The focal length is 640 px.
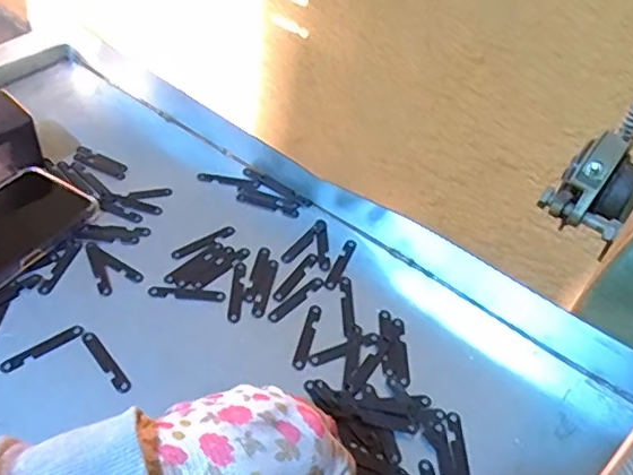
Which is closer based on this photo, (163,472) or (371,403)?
(163,472)

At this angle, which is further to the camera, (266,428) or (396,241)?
(396,241)

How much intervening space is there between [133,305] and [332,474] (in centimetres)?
19.5

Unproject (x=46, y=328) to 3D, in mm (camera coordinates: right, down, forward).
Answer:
(-172, 58, 401)

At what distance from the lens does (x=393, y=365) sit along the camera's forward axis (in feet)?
1.355

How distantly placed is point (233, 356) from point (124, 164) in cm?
21.9

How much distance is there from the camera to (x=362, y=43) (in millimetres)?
1302

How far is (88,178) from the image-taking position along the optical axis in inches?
20.15

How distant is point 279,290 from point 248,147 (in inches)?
5.70

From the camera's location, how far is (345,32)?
132.4cm

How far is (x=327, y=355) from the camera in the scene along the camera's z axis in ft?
1.354

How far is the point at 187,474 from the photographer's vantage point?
0.252 meters

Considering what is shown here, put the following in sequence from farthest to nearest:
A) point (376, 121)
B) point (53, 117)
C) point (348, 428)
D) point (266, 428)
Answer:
1. point (376, 121)
2. point (53, 117)
3. point (348, 428)
4. point (266, 428)

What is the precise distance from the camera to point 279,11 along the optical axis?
1359 millimetres

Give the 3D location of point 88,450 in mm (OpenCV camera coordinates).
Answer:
(-90, 84, 250)

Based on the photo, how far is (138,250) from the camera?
46.1cm

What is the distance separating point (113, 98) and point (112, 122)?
33 millimetres

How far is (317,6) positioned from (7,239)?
3.197ft

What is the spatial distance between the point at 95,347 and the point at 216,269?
98 mm

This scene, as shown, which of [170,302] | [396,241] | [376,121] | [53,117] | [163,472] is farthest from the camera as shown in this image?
[376,121]

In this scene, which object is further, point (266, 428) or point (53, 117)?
point (53, 117)

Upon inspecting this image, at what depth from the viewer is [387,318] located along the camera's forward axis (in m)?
0.439

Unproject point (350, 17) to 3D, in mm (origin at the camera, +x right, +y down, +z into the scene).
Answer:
(70, -446, 1291)
